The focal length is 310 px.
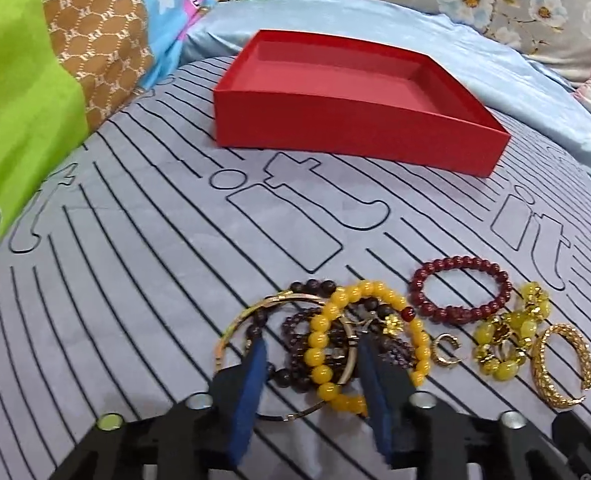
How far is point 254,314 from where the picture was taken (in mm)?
143

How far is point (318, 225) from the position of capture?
183 mm

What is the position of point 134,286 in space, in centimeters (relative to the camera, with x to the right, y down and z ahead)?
(-8.5, 2.3, 14.7)

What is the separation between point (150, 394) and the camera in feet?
0.373

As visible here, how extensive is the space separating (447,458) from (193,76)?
0.420 meters

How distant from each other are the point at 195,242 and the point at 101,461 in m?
0.132

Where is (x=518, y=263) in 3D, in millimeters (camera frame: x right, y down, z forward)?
(158, 14, 179)

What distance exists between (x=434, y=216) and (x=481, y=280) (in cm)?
5.5

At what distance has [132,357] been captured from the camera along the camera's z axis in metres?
0.123

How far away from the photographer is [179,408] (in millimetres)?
69

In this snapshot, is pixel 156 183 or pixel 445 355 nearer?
pixel 445 355

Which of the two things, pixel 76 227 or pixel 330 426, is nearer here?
pixel 330 426

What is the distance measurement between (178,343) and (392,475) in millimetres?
113

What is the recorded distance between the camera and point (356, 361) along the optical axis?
0.114m

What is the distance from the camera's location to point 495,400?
118 millimetres

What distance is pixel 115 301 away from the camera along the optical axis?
0.140 meters

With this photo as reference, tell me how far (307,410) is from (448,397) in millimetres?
69

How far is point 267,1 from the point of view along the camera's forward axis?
2.234ft

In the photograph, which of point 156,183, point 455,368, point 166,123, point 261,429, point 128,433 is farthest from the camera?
point 166,123

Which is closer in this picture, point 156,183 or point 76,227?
point 76,227

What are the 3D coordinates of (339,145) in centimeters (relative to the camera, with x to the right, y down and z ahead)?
(3.3, -7.3, 22.8)

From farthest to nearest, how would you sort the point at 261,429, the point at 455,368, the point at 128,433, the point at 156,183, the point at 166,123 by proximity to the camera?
the point at 166,123, the point at 156,183, the point at 455,368, the point at 261,429, the point at 128,433
